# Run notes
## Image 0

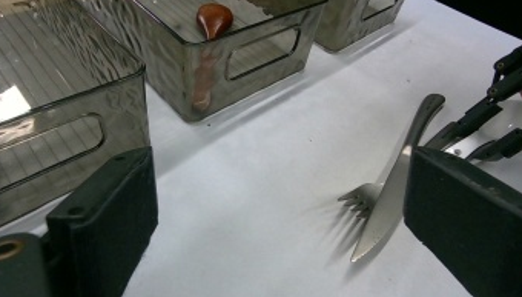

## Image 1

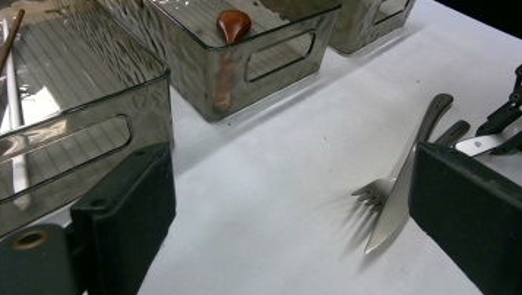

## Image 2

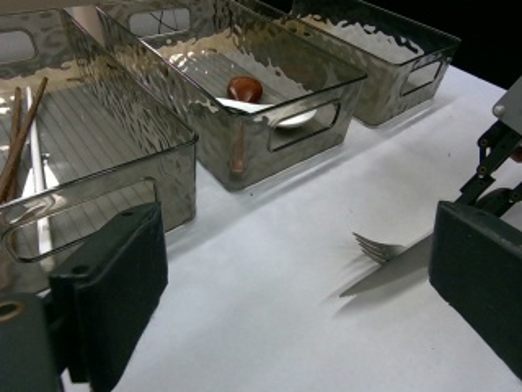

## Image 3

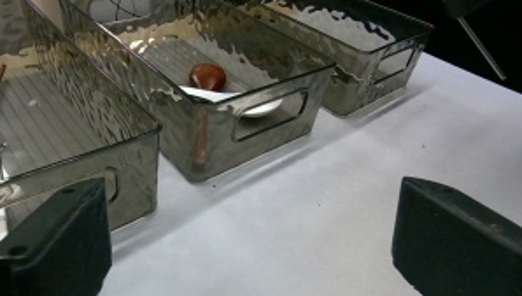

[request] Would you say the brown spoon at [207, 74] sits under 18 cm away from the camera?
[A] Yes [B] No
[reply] [B]
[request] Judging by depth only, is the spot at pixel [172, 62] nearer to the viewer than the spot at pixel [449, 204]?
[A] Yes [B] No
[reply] [B]
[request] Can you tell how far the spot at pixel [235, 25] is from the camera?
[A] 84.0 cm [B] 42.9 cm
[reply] [B]
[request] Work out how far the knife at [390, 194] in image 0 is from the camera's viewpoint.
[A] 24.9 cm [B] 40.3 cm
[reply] [A]
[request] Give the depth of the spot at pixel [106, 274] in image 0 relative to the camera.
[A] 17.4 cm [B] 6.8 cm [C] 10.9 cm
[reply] [B]
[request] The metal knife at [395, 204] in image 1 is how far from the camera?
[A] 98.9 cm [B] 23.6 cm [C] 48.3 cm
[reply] [B]
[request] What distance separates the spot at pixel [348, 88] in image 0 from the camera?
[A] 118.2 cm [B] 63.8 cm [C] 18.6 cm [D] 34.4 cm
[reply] [D]
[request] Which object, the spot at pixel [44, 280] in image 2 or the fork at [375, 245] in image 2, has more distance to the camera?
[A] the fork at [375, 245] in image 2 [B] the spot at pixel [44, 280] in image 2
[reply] [A]
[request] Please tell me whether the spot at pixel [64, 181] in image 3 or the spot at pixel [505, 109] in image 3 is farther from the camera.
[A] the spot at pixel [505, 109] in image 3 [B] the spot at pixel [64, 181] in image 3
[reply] [A]
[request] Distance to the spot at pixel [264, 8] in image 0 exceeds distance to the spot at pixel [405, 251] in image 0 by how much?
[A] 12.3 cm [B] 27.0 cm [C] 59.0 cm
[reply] [A]
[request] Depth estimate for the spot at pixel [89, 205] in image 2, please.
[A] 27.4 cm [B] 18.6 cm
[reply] [A]
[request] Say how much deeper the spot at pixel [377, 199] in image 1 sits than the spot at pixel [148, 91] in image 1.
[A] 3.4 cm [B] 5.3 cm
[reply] [B]
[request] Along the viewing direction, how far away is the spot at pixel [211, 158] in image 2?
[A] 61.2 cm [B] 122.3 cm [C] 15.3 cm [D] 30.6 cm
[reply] [D]
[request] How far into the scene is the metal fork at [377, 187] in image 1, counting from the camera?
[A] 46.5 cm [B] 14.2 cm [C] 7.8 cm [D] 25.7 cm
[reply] [D]
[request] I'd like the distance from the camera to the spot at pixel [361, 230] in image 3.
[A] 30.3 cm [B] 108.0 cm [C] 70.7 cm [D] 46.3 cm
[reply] [A]
